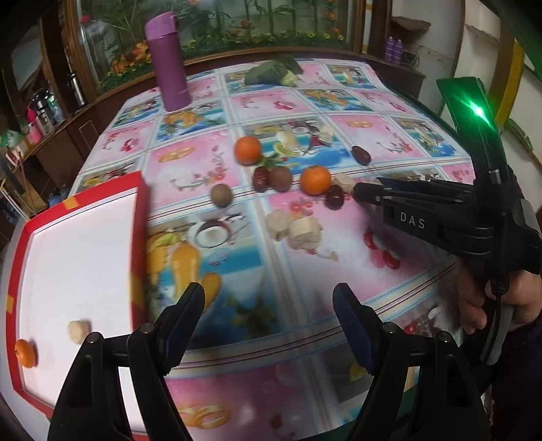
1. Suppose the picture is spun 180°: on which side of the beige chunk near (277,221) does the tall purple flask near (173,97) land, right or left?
Right
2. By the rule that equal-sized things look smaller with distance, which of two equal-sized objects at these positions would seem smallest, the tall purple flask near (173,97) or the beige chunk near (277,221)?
The tall purple flask
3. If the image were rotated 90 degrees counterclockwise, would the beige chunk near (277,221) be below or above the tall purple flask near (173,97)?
Above
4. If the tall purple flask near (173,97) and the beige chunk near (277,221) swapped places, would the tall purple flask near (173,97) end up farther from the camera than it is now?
No
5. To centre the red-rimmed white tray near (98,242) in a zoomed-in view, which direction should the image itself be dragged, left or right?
Right
